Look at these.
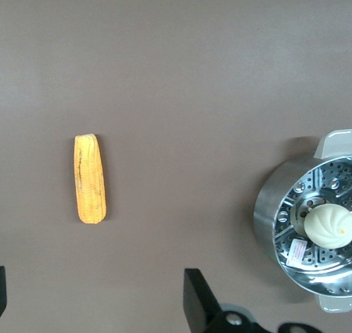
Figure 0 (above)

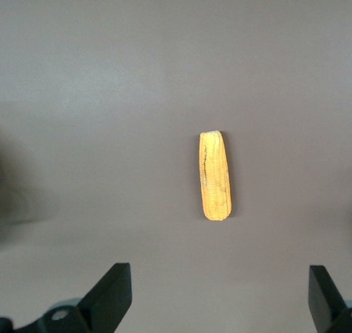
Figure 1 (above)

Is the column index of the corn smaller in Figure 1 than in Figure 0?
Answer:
No.
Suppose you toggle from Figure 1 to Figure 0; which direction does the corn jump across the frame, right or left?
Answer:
Left.
